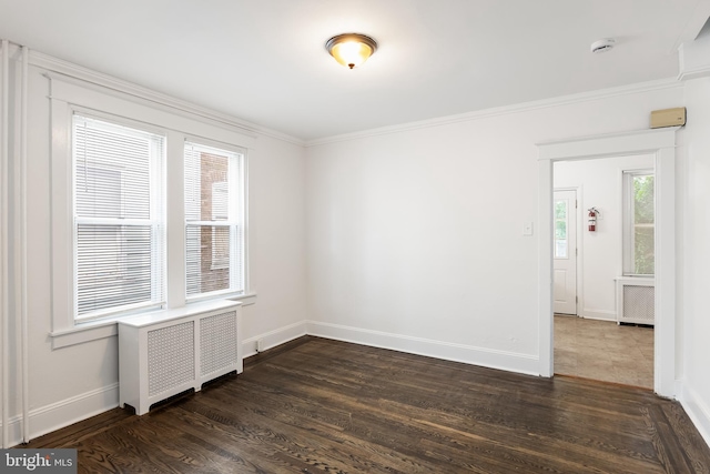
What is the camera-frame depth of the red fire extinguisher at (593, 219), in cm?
594.5
